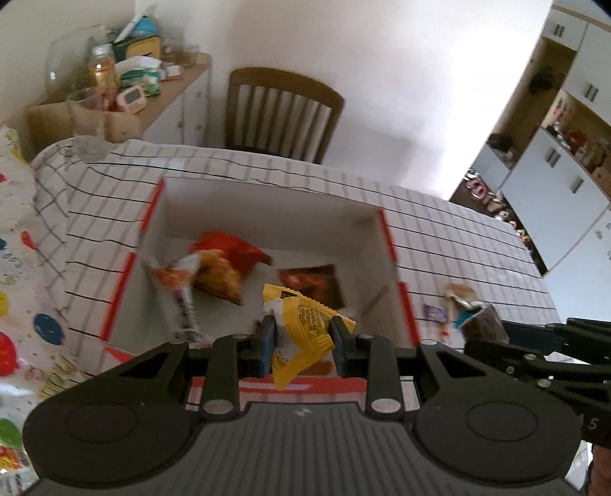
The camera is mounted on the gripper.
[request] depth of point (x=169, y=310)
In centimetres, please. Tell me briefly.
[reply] Roughly 26.3 centimeters from the viewpoint.
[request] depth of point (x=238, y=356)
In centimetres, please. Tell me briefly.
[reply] Roughly 9.1 centimeters from the viewpoint.
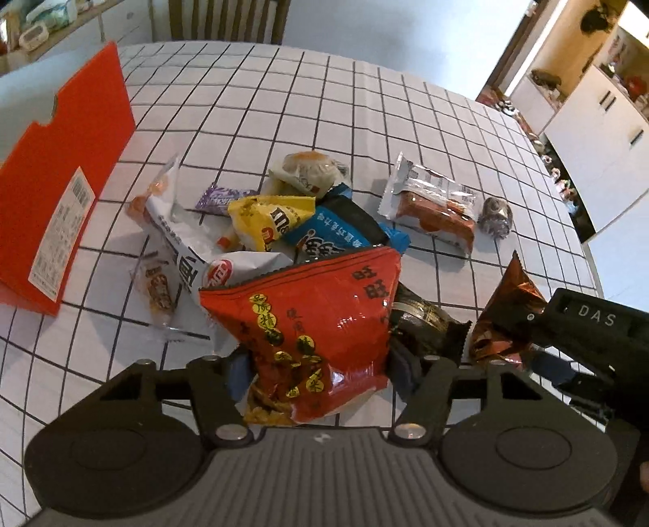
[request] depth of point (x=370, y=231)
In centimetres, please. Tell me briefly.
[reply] Roughly 18.6 centimeters from the viewpoint.
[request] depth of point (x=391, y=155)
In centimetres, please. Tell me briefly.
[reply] Roughly 27.8 centimeters from the viewpoint.
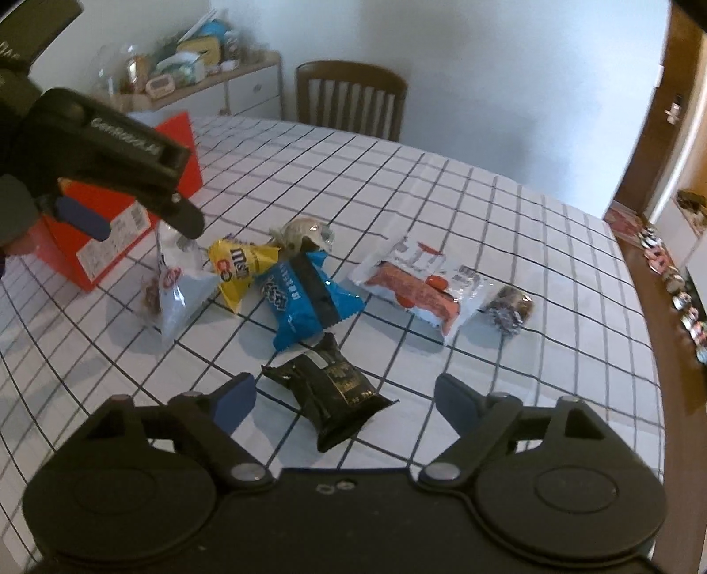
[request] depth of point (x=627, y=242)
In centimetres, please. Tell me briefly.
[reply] Roughly 161.2 centimeters from the viewpoint.
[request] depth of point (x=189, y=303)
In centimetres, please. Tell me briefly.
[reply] Roughly 20.6 centimeters from the viewpoint.
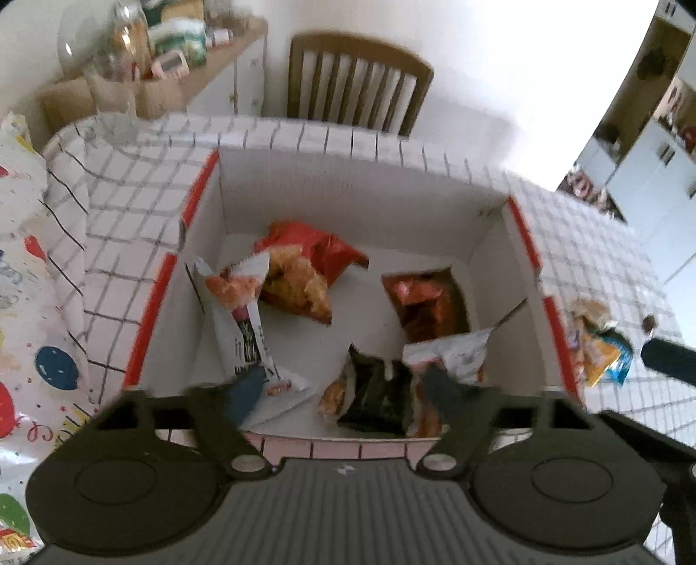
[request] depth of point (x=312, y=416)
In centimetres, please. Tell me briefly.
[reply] Roughly 23.2 centimeters from the viewpoint.
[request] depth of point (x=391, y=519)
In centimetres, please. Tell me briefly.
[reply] Roughly 4.5 centimeters from the viewpoint.
